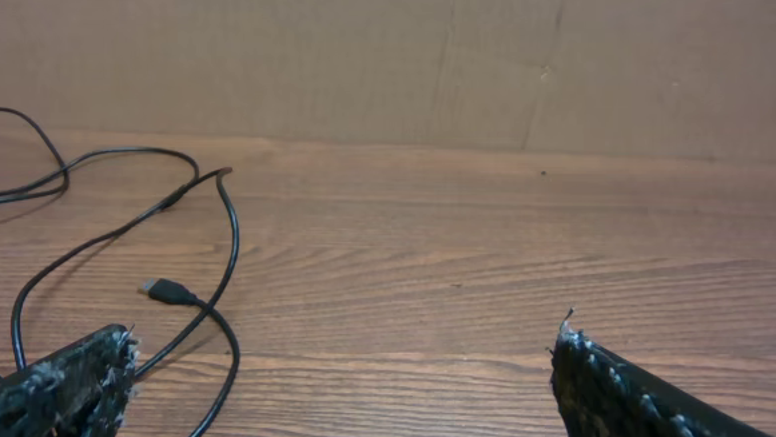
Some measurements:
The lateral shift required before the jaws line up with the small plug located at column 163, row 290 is 6in left.
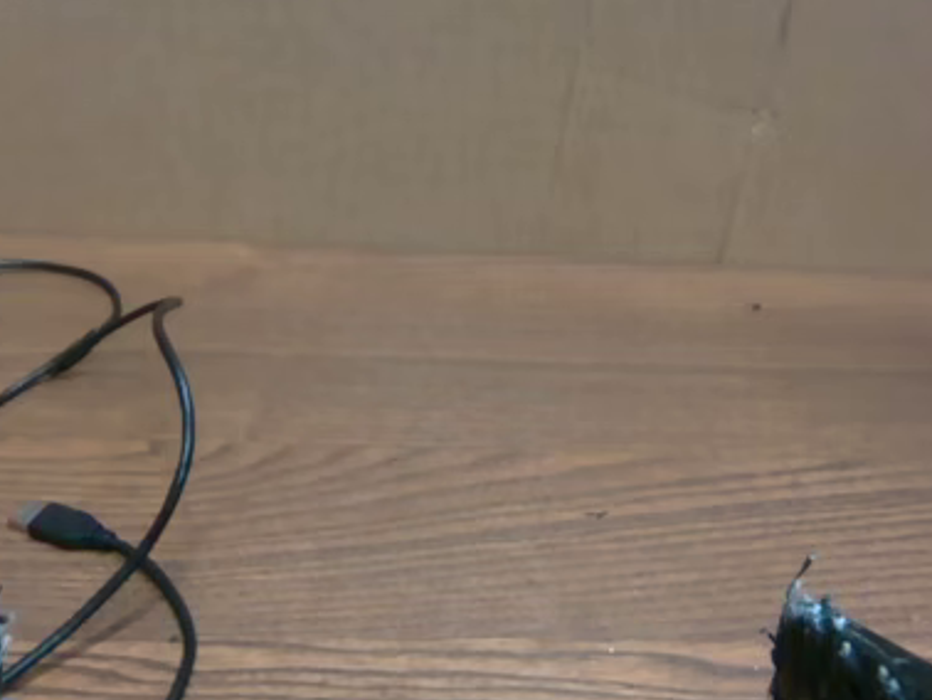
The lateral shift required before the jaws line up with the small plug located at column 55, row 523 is 6in left.
